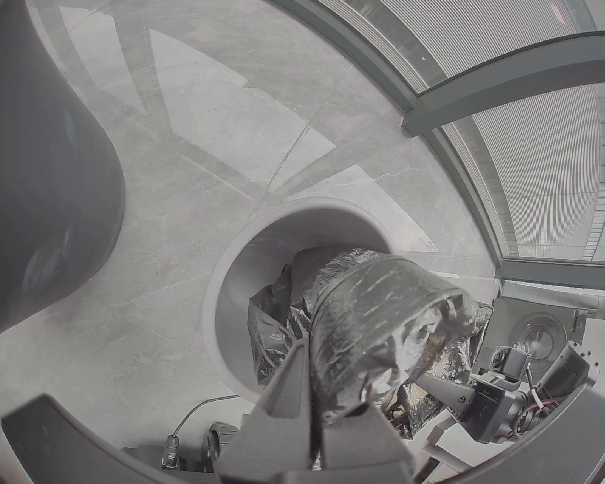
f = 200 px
closer to viewer pixel (268, 156) vs pixel (402, 115) = pixel (268, 156)
closer to viewer pixel (153, 155) vs pixel (280, 63) = pixel (153, 155)
closer to viewer pixel (344, 121) vs pixel (133, 272) = pixel (133, 272)
camera depth of pixel (260, 182) (m) = 0.392
3D dist pixel (344, 121) to pixel (153, 155) (m) = 0.465
